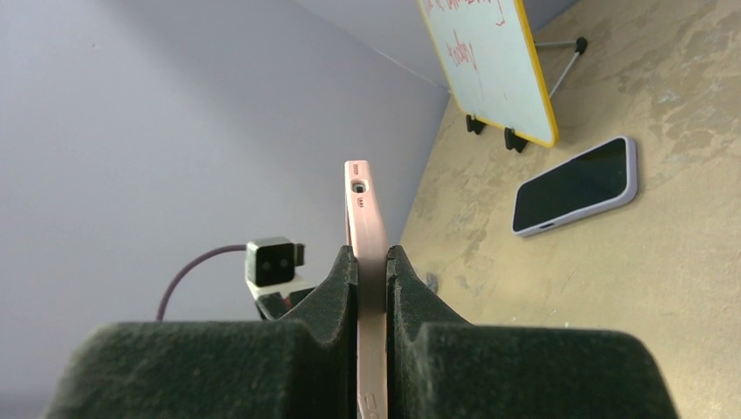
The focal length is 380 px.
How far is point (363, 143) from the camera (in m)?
0.847
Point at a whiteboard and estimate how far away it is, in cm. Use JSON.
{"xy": [480, 28], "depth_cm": 46.8}
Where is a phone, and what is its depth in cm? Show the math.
Pixel: (590, 185)
Edge pixels: (513, 219), (636, 163)
Size in pixels = sqrt((636 - 513)^2 + (219 - 163)^2) = 135 px
Real size ≈ 14.8 cm
Depth = focal length * real size / size in pixels = 380 * 14.8 / 135 = 41.7 cm
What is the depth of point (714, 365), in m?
0.240
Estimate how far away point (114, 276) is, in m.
0.671
